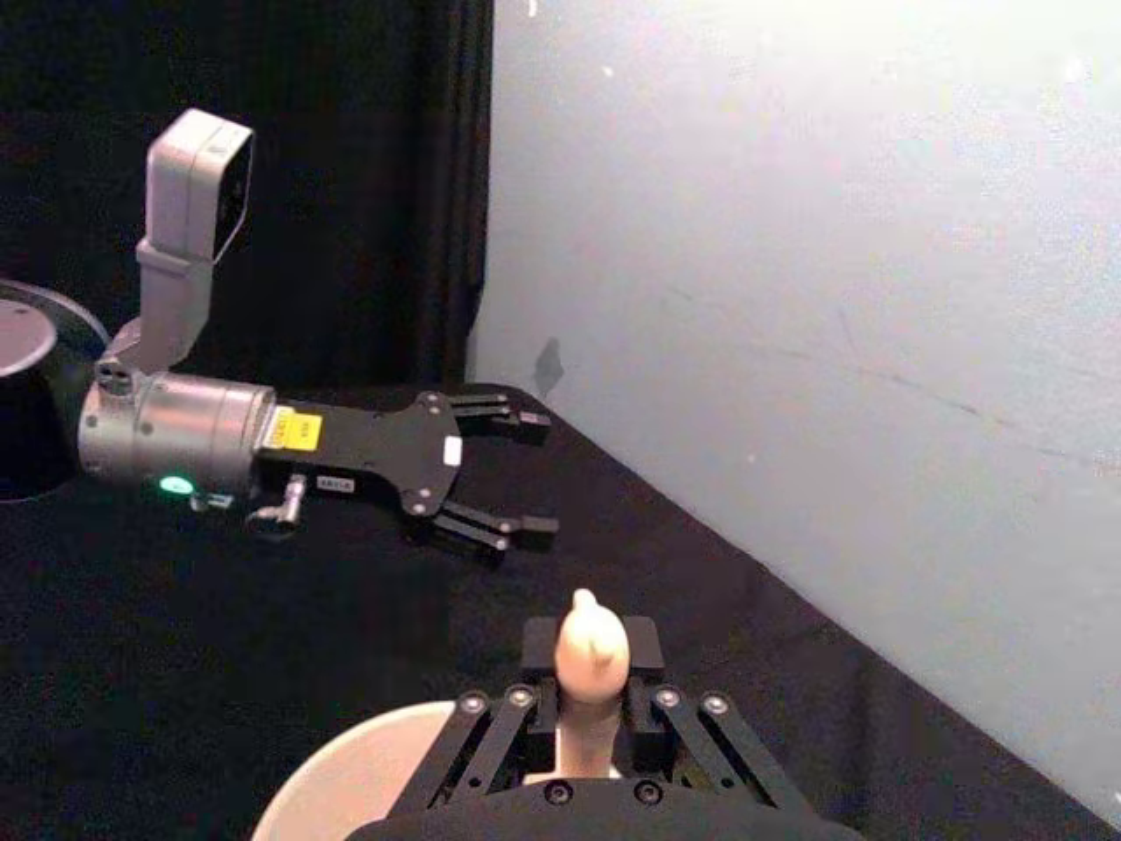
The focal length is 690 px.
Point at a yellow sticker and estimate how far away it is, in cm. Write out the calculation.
Position in the image: (293, 430)
Edge pixels: (272, 426), (318, 436)
Apparent span = √((318 − 272)² + (436 − 426)²) = 47 px
Real span ≈ 2.3 cm
Depth = focal length × real span / apparent span = 690 × 2.3 / 47 = 33.8 cm
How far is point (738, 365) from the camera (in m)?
0.561
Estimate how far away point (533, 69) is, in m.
0.797
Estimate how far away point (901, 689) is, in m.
0.422
